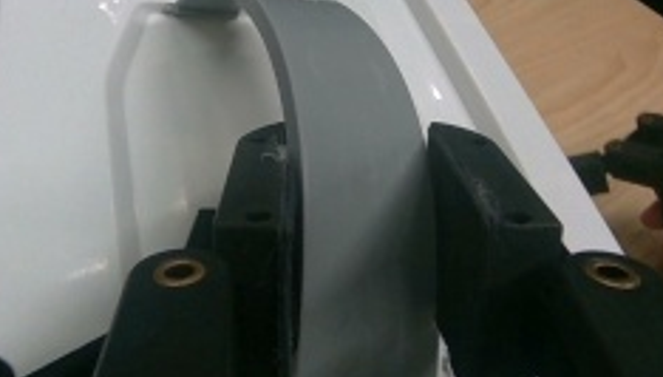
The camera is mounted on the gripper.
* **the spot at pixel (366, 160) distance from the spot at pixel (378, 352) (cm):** 2.6
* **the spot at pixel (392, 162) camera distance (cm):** 9.0
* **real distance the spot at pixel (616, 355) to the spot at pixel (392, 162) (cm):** 4.1
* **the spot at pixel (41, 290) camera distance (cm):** 9.9
